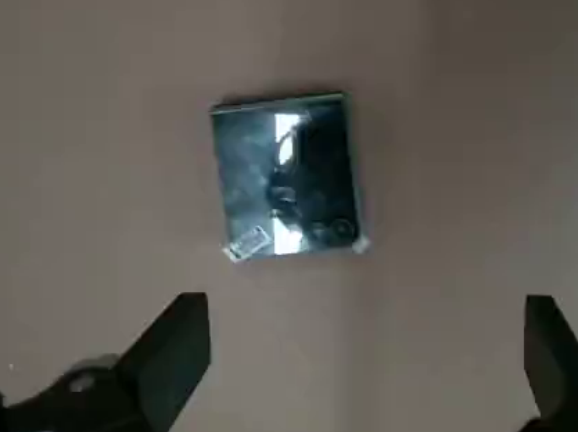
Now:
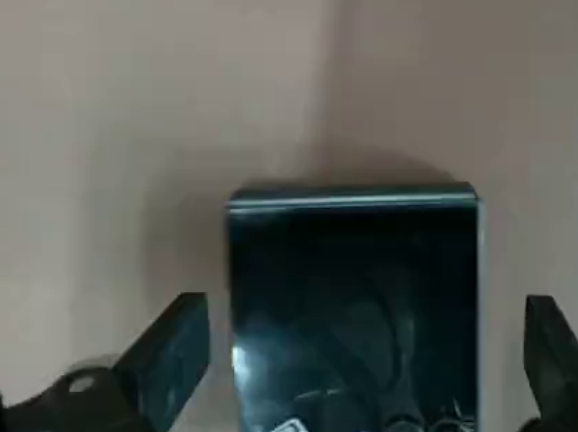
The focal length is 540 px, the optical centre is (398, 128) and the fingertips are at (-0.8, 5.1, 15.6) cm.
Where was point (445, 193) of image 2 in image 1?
[327, 94]
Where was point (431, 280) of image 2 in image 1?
[324, 143]
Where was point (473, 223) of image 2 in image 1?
[341, 109]
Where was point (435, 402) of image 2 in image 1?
[333, 211]
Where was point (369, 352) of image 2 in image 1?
[295, 186]
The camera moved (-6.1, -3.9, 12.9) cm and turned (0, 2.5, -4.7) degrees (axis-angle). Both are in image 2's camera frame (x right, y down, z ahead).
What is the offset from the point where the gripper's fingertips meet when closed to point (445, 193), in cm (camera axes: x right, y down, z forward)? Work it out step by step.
Same point in image 1: (327, 94)
Lens distortion: small
Corrected for the turn = (327, 94) rotated by (0, -2.5, 4.7) degrees = (306, 87)
Shift in x = 306 - 445 = -139 px
Pixels from centre = 306 - 398 = -92 px
Depth = (focal length * move right - pixels from centre * move ahead) / shift = (540 * (-6.1) - (-92) * 12.9) / (-139) = (-3294 - (-1186.8)) / (-139) = -2107.2 / (-139) = 15.2 cm
Right of the camera = (x - centre x) * depth / focal length = (445 - 398) * 15.2 / 540 = 1.3 cm
Down from the camera = (y - centre y) * depth / focal length = (193 - 128) * 15.2 / 540 = 1.8 cm
From the fingertips = (right, down, depth) - fingertips = (1.3, 1.8, 15.2) - (-0.8, 5.1, 15.6) = (2.1, -3.3, -0.4) cm
Between the fingers? no
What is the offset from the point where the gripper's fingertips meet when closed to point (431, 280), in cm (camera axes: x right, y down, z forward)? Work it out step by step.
Same point in image 1: (324, 143)
Lens distortion: small
Corrected for the turn = (324, 143) rotated by (0, -2.5, 4.7) degrees = (299, 136)
Shift in y = 136 - 280 = -144 px
Pixels from centre = 136 - 128 = 8 px
Depth = (focal length * move down - pixels from centre * move ahead) / shift = (540 * (-3.9) - 8 * 12.9) / (-144) = (-2106 - 103.2) / (-144) = -2209.2 / (-144) = 15.3 cm
Right of the camera = (x - centre x) * depth / focal length = (431 - 398) * 15.3 / 540 = 0.9 cm
Down from the camera = (y - centre y) * depth / focal length = (280 - 128) * 15.3 / 540 = 4.3 cm
From the fingertips = (right, down, depth) - fingertips = (0.9, 4.3, 15.3) - (-0.8, 5.1, 15.6) = (1.7, -0.8, -0.3) cm
Between the fingers? yes
